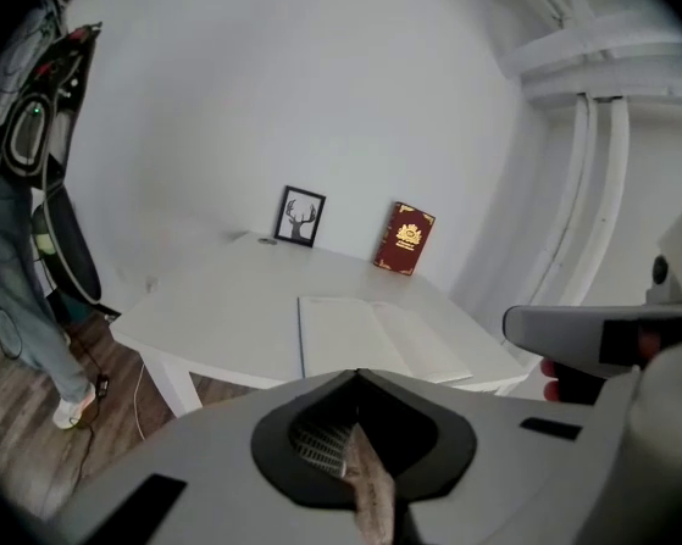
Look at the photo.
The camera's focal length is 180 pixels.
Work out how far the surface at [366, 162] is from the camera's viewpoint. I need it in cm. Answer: 62.7 cm
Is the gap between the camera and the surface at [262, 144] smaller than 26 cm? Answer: no
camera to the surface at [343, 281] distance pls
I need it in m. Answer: 0.498 m
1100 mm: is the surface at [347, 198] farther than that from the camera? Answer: no
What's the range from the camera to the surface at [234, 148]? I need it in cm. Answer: 54.9 cm
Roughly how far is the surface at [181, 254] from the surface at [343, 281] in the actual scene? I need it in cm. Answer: 72.1 cm
